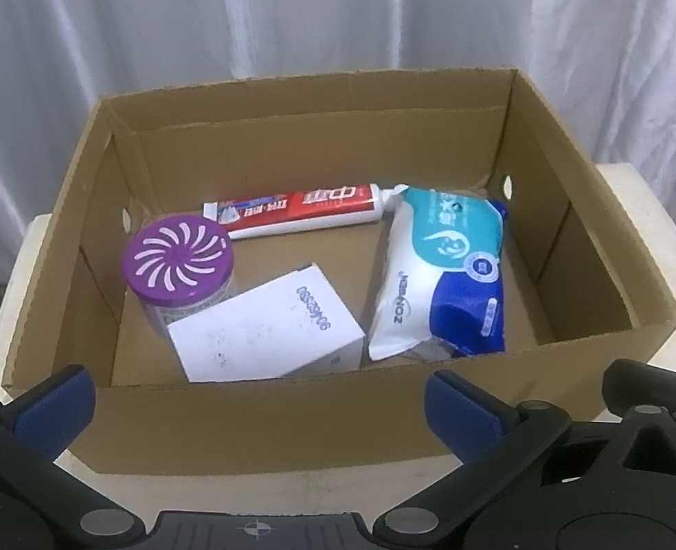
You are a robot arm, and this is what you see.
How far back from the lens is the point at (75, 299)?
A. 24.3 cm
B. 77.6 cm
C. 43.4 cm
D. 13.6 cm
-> A
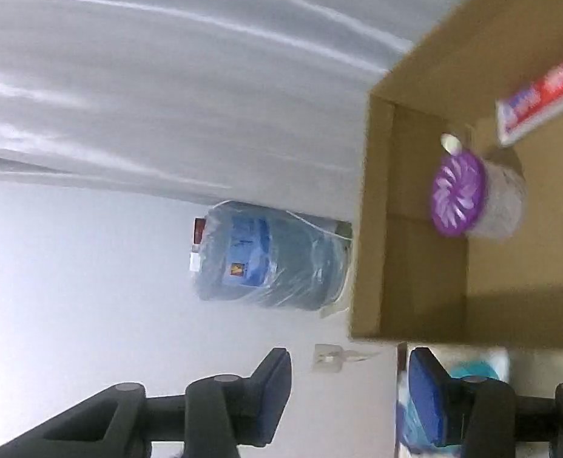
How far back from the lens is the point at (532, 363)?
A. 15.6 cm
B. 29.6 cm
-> B
